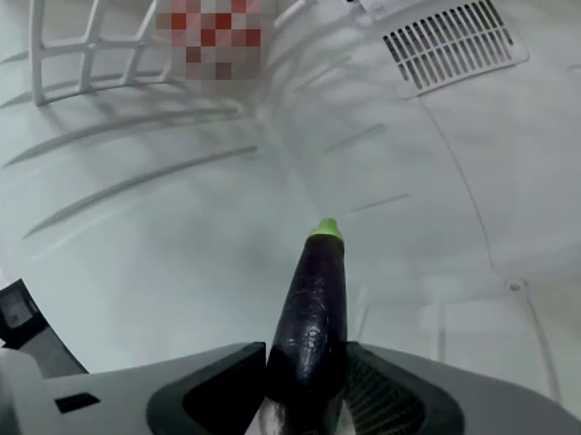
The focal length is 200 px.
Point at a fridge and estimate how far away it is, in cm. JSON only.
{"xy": [212, 209], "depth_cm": 13.1}
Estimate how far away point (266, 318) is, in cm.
14.9
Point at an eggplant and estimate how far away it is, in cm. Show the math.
Location: (311, 314)
Edges: (274, 336), (346, 344)
Span in the image = sqrt((346 - 274)^2 + (344 - 336)^2) = 72 px
Actual span: about 4.1 cm
Distance from the camera = focal length * actual span / span in the image = 200 * 4.1 / 72 = 11.4 cm
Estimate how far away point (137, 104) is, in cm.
9.1
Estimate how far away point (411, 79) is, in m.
0.11
